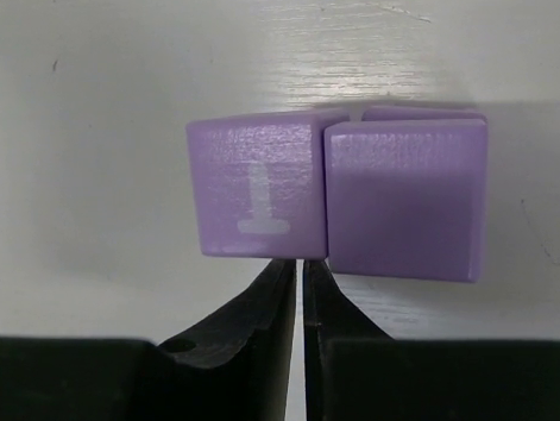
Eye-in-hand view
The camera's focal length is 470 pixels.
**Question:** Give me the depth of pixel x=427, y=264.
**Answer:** roughly 8.6 centimeters

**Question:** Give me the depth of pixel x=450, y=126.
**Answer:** roughly 7.9 centimeters

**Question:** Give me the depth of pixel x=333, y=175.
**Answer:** roughly 8.9 centimeters

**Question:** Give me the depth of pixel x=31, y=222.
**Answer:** roughly 20.4 centimeters

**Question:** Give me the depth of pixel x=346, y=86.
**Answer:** roughly 14.2 centimeters

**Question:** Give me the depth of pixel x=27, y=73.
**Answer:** roughly 18.5 centimeters

